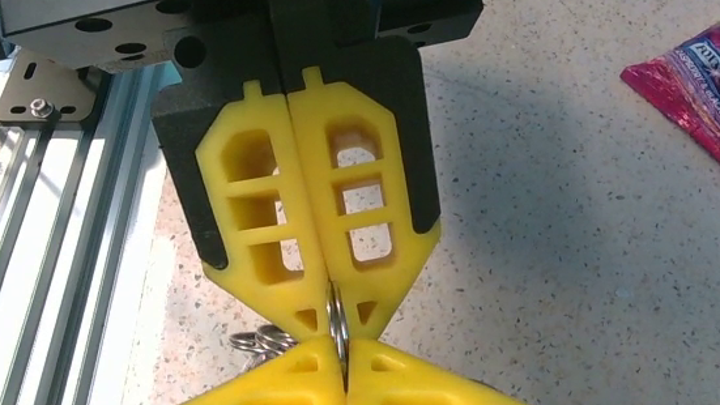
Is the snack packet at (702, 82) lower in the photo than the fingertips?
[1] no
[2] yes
[1] no
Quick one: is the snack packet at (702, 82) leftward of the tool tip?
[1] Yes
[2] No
[2] No
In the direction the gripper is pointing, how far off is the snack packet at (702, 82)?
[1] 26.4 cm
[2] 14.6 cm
[1] 26.4 cm
